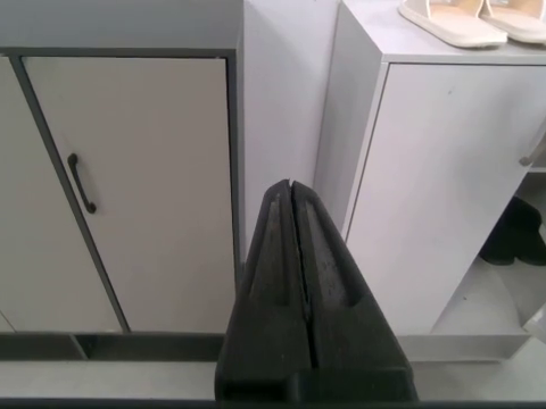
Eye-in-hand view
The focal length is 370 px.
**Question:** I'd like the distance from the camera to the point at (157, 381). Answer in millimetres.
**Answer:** 835 mm

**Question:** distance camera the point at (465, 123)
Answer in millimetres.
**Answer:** 496 mm

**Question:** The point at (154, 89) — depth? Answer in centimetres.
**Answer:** 44.2 cm

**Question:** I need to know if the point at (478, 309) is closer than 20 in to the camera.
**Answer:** Nope

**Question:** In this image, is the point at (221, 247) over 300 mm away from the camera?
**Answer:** Yep

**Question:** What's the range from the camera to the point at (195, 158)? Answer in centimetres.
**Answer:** 50.8 cm

